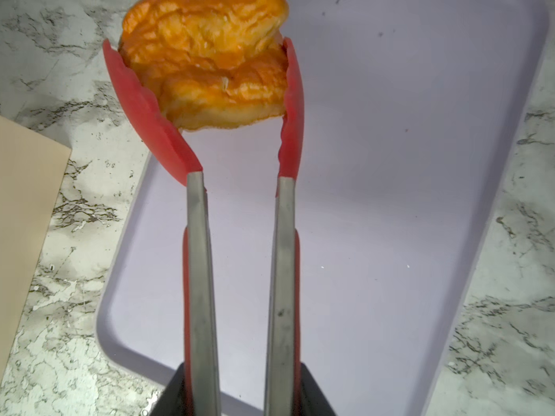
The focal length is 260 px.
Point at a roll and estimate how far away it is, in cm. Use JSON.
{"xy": [207, 61], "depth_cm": 12.5}
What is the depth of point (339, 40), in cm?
22.6
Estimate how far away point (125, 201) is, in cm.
23.9
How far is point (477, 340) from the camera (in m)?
0.209
